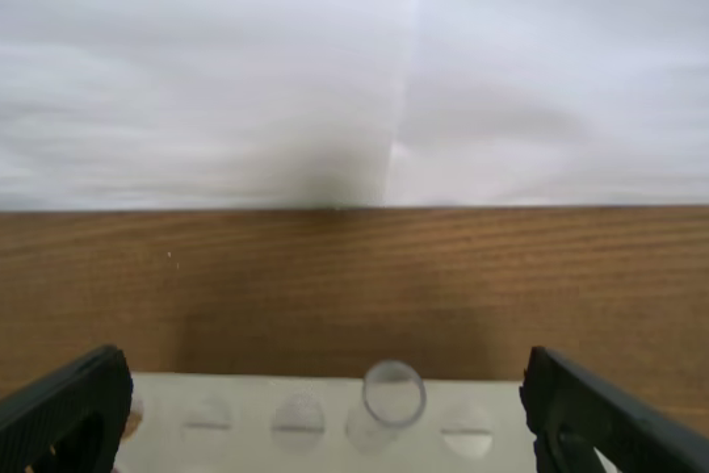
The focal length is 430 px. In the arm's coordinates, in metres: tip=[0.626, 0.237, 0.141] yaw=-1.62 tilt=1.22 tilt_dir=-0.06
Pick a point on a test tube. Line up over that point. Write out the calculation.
Test tube: pixel (389, 411)
Spot straight below the gripper: (335, 424)
Error right in the picture ≈ 0.018 m
Error up in the picture ≈ 0.004 m
Picture right, in the arm's axes = (cos(yaw), sin(yaw)) = (cos(-1.62), sin(-1.62)) = (-0.049, -0.999)
Picture up, in the arm's axes = (-sin(yaw), cos(yaw)) = (0.999, -0.049)
Move = error right * picture right + error up * picture up = 0.018 * (-0.049, -0.999) + 0.004 * (0.999, -0.049) = (0.003, -0.018) m
Target = tip + move = (0.626, 0.237) + (0.003, -0.018) = (0.629, 0.219) m
Length of the move = sqrt(0.003^2 + (-0.018)^2) = 0.018 m
Lined up already (within 0.02 m)? 0.018 < 0.02, so yes
